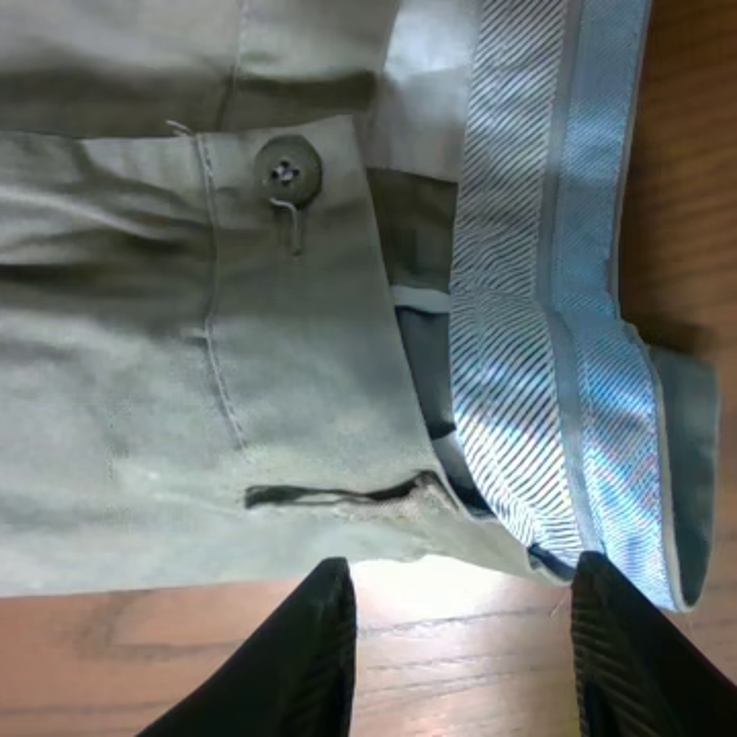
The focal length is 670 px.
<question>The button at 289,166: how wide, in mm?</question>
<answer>17 millimetres</answer>
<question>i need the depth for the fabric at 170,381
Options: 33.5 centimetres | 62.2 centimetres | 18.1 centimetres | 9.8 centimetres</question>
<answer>18.1 centimetres</answer>
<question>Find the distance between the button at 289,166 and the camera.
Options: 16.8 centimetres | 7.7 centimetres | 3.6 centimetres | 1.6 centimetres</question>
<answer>16.8 centimetres</answer>
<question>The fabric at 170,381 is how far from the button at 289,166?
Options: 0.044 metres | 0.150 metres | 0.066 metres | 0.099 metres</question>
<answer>0.066 metres</answer>
